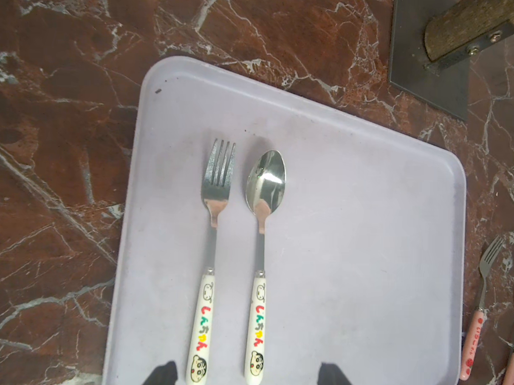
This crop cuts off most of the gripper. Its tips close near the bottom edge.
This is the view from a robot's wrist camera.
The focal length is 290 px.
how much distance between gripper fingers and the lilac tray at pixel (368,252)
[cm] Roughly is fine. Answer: 24 centimetres
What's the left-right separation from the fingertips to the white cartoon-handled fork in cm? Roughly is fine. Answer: 3 centimetres left
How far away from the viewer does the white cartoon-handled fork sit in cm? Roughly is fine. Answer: 23 centimetres
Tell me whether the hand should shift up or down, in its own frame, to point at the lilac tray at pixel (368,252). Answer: down
